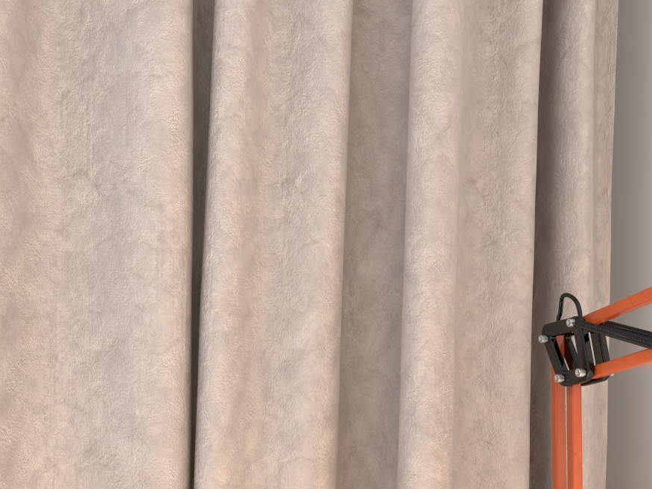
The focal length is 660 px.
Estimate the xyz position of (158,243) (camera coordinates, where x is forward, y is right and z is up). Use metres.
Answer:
(0.56, -0.14, 0.00)

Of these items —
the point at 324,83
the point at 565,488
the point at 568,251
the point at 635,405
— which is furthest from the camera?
the point at 635,405

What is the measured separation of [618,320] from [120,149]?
0.56 metres

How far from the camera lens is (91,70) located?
23.1 inches

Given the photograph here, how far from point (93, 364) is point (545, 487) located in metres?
0.47

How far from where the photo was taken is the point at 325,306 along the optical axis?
0.61 m

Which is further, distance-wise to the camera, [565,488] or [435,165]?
[435,165]

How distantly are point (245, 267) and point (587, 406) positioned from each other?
0.35 meters

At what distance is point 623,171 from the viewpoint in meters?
0.74

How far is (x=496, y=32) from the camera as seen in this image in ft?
2.21

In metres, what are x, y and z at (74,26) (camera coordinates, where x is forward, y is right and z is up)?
(0.59, -0.22, 0.19)

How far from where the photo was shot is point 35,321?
570mm

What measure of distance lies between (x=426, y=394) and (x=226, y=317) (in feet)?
0.62

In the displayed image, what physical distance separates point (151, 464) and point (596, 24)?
598 millimetres

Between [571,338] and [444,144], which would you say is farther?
[444,144]

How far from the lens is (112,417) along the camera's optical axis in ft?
1.89

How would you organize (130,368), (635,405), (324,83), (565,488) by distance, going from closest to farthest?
1. (565,488)
2. (130,368)
3. (324,83)
4. (635,405)

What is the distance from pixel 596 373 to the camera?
48 cm

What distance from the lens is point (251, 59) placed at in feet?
1.96

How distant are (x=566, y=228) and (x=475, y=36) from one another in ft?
0.70

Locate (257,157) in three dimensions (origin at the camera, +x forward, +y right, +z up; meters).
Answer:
(0.62, -0.06, 0.08)

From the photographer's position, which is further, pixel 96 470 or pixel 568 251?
pixel 568 251

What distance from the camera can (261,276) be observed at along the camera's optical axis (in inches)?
24.3
